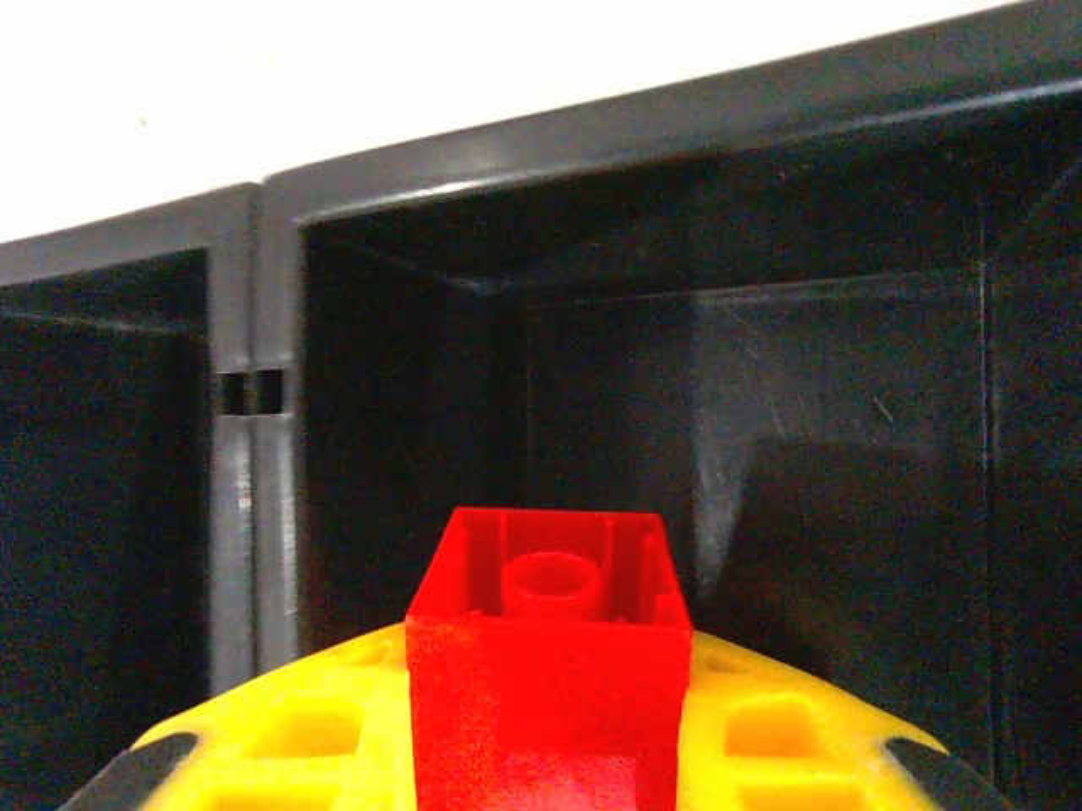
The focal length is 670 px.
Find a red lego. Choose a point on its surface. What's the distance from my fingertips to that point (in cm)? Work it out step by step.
Where the fingertips would meet: at (544, 667), depth ≈ 9.3 cm
Red lego: at (562, 685), depth ≈ 6.9 cm
Forward = object depth − fingertip depth = 6.9 − 9.3 = -2.4 cm
Right of the fingertips ≈ 0.2 cm
Down from the fingertips ≈ -0.7 cm
Distance = √(forward² + right² + down²) = √((-2.4)² + 0.2² + (-0.7)²) = 2.5 cm
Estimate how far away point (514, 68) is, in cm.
17.5
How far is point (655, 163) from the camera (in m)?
0.079
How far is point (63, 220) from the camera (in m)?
0.263
